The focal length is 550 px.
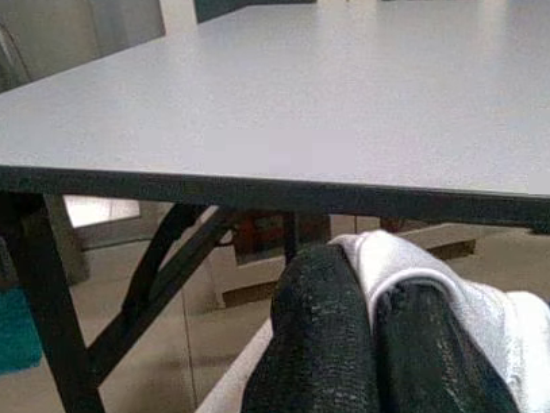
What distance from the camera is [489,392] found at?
0.207 feet

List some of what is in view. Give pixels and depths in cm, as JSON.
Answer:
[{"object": "white cloth", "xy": [515, 331], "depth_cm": 9.3}]

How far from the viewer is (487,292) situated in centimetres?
8.7

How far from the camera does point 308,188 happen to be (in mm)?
258

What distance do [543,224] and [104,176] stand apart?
21.9 centimetres

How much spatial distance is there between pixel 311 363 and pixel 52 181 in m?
0.283

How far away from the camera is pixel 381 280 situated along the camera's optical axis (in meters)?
0.078

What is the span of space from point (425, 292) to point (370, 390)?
20 mm

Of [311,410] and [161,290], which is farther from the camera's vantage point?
[161,290]

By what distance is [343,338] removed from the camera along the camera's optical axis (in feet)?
0.220

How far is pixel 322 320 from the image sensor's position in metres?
0.070

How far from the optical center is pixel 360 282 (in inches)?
3.18

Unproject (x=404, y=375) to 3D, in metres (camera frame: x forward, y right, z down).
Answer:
(0.063, 0.015, 0.020)

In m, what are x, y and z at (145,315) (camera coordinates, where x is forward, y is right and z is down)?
(0.595, -0.139, 0.118)

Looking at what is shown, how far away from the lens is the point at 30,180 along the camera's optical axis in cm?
31.9

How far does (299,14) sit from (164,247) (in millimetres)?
438
